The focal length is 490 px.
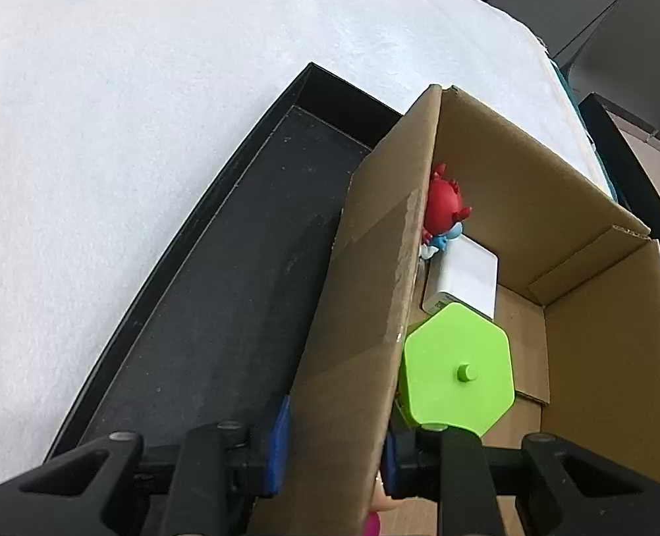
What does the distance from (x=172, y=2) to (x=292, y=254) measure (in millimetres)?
215

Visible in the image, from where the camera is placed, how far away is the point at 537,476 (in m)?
0.078

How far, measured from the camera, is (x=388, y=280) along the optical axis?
0.145m

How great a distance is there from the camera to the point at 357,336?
150 millimetres

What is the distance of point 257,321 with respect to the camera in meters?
0.225

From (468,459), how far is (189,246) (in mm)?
169

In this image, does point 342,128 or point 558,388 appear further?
point 342,128

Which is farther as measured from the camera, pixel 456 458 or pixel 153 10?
pixel 153 10

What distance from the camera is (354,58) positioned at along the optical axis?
14.28 inches

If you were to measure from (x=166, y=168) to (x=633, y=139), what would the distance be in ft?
2.341

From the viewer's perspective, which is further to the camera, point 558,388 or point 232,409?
point 558,388

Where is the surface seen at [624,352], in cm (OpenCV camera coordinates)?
(15.6, 4.3, 22.5)

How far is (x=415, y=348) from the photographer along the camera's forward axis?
0.606ft

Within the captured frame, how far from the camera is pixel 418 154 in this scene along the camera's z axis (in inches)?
6.58

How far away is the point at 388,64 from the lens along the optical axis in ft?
1.242

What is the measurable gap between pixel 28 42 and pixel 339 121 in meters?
0.209

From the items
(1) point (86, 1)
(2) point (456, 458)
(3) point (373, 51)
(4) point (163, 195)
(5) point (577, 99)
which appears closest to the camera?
(2) point (456, 458)

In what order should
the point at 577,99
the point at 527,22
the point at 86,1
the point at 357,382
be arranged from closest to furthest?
1. the point at 357,382
2. the point at 86,1
3. the point at 577,99
4. the point at 527,22

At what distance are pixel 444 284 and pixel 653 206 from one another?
1.387ft

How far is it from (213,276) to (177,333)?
0.034 meters

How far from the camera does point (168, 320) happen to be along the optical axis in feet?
0.677

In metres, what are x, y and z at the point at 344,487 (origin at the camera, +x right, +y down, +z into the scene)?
(0.003, 0.054, 0.114)

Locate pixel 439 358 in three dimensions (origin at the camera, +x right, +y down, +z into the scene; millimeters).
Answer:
(43, 35, 187)
